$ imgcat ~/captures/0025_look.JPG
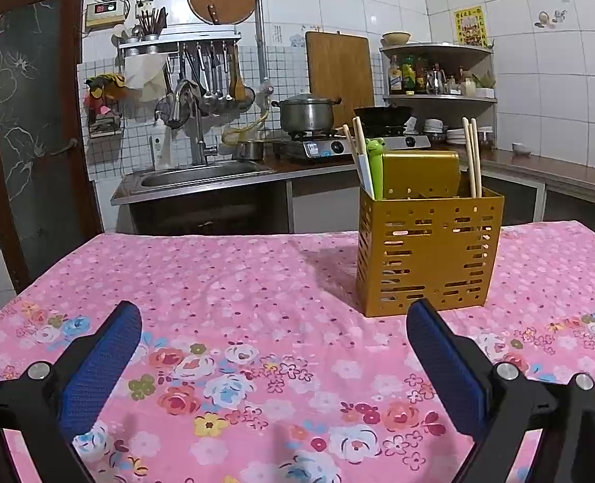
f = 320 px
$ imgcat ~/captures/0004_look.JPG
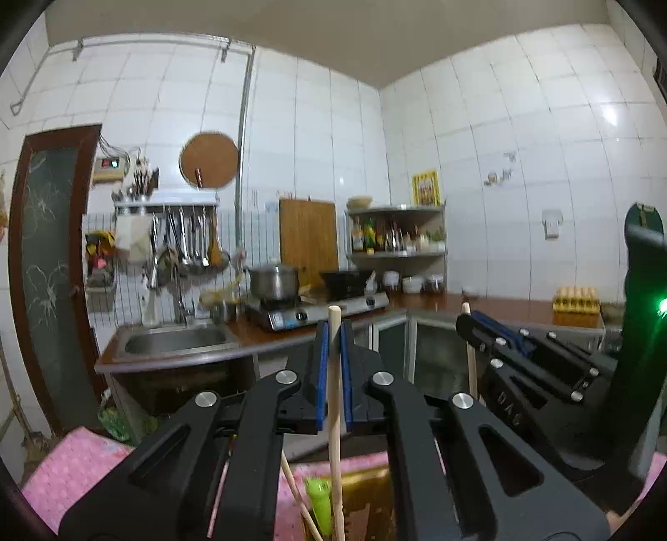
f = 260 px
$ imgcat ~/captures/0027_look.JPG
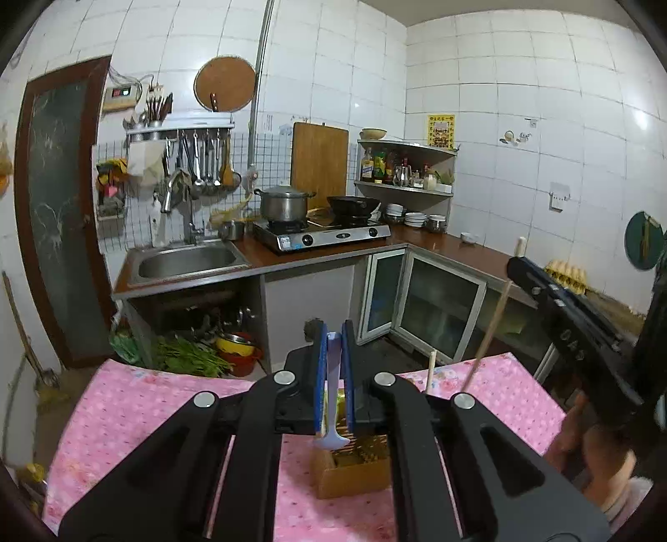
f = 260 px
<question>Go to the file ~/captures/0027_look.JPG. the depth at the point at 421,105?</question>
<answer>176.9 cm, roughly.</answer>
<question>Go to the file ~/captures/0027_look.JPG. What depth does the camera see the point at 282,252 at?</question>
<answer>117.0 cm or so.</answer>
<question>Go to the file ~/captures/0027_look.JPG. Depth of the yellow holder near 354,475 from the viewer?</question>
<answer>Looks like 22.2 cm.</answer>
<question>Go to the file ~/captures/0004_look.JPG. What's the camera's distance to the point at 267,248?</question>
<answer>I'd say 152.7 cm.</answer>
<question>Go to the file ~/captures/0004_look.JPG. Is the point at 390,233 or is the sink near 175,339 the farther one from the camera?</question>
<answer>the point at 390,233</answer>
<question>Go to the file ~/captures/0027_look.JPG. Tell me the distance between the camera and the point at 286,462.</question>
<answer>Estimated at 30.4 cm.</answer>
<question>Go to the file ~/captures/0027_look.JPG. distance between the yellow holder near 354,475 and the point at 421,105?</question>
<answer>That's roughly 233.3 cm.</answer>
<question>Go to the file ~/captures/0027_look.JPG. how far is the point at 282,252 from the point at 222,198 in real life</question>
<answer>About 51.7 cm.</answer>
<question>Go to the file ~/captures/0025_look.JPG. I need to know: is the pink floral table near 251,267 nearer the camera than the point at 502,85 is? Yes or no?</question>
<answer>yes</answer>
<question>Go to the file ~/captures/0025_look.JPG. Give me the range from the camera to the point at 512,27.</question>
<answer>Approximately 129.1 cm.</answer>
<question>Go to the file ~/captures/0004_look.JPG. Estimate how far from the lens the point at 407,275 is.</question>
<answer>The depth is 204.0 cm.</answer>
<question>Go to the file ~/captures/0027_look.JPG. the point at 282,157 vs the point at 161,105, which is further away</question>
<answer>The point at 282,157 is further.</answer>
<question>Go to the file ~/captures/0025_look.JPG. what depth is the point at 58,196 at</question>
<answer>Approximately 129.6 cm.</answer>
